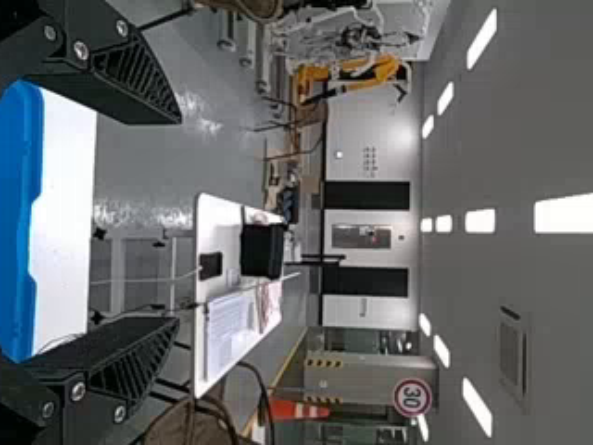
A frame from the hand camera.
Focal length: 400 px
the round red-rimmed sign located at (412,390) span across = 44 cm
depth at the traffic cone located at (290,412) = 468 cm
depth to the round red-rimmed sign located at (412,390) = 485 cm
